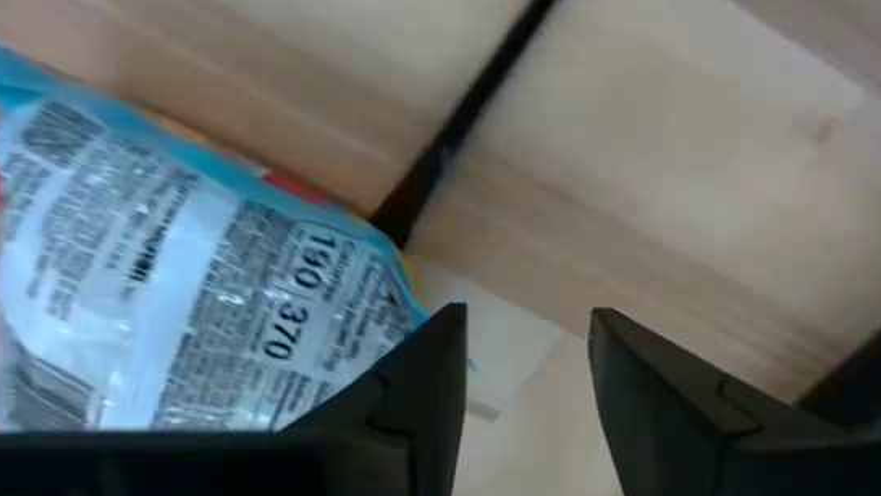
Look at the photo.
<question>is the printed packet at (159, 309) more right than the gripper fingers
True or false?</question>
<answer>false</answer>
